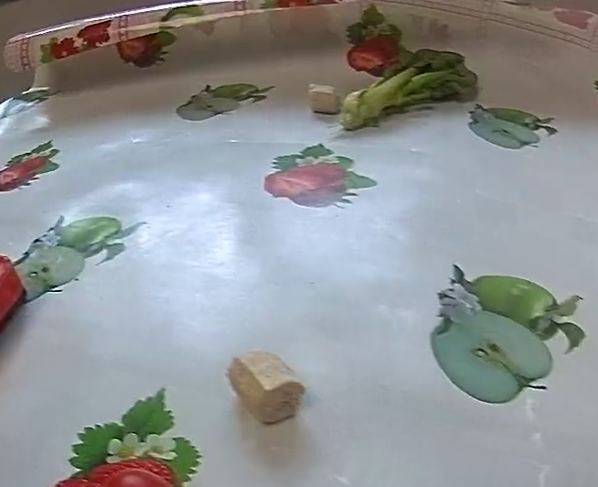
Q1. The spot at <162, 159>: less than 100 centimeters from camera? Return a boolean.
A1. true

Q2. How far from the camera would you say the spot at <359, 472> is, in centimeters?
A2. roughly 20.5 centimeters

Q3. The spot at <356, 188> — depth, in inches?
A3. roughly 14.9 inches

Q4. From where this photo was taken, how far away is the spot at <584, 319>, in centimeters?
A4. roughly 27.0 centimeters

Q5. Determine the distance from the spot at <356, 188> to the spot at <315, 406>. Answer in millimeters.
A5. roughly 183 millimeters

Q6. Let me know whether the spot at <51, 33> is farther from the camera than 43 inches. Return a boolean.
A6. false

